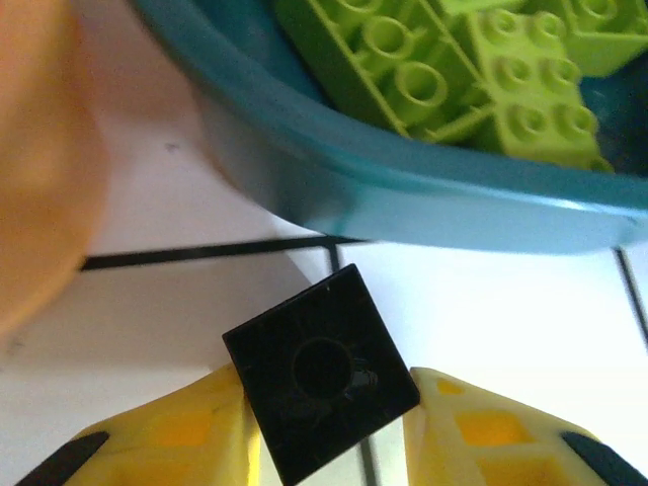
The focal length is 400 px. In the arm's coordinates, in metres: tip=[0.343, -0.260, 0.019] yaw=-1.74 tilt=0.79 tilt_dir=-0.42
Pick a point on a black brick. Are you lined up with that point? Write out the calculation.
Black brick: pixel (322, 370)
Going straight down, the gripper lands at: (328, 391)
Offset right in the picture ≈ -0.005 m
Offset up in the picture ≈ 0.004 m
Picture right, in the arm's axes = (cos(yaw), sin(yaw)) = (cos(-1.74), sin(-1.74)) = (-0.168, -0.986)
Picture up, in the arm's axes = (-sin(yaw), cos(yaw)) = (0.986, -0.168)
Move = offset right × picture right + offset up × picture up = -0.005 × (-0.168, -0.986) + 0.004 × (0.986, -0.168) = (0.005, 0.004) m
Goal = tip + move = (0.343, -0.260) + (0.005, 0.004) = (0.348, -0.256) m
Length of the move = √(0.005² + 0.004²) = 0.006 m
Lined up (within 0.02 m)? 0.006 < 0.02, so yes
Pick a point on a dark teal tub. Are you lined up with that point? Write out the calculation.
Dark teal tub: pixel (405, 192)
Going straight down, the gripper lands at: (328, 391)
Offset right in the picture ≈ -0.001 m
Offset up in the picture ≈ 0.028 m
Picture right, in the arm's axes = (cos(yaw), sin(yaw)) = (cos(-1.74), sin(-1.74)) = (-0.168, -0.986)
Picture up, in the arm's axes = (-sin(yaw), cos(yaw)) = (0.986, -0.168)
Move = offset right × picture right + offset up × picture up = -0.001 × (-0.168, -0.986) + 0.028 × (0.986, -0.168) = (0.028, -0.004) m
Goal = tip + move = (0.343, -0.260) + (0.028, -0.004) = (0.371, -0.264) m
Length of the move = √(0.028² + (-0.004)²) = 0.028 m
Lined up (within 0.02 m)? 0.028 ≥ 0.02, so no
